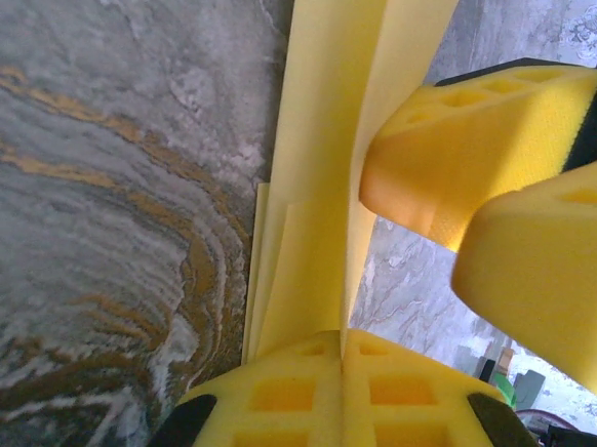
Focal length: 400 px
Q: Identify whether the end effector should move up or down in the wrist image to point at the paper at x=319, y=161. Format: JSON
A: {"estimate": "up"}
Q: How far laterally do the gripper fingers have to travel to be aligned with the paper at x=319, y=161 in m? Format: JSON Count right as positive.
A: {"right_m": -0.004}
